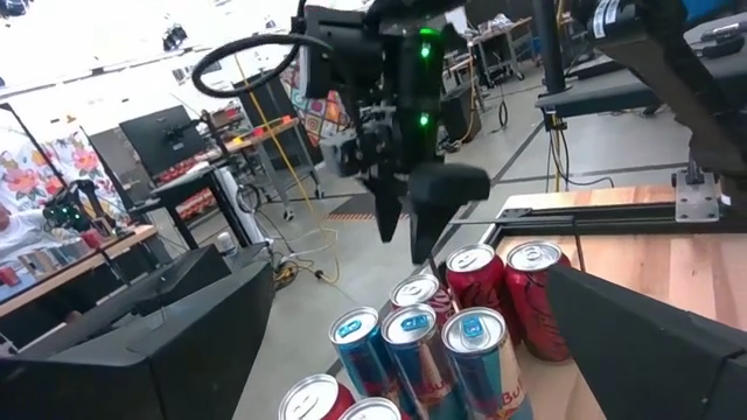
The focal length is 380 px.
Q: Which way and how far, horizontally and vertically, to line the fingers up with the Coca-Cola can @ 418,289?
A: Go 0.033 metres to the right and 0.158 metres down.
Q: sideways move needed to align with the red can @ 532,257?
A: My estimate is 0.145 metres to the right.
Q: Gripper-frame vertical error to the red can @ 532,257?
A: The up/down offset of the red can @ 532,257 from the tool axis, in the end effector's frame, is 0.115 metres down.
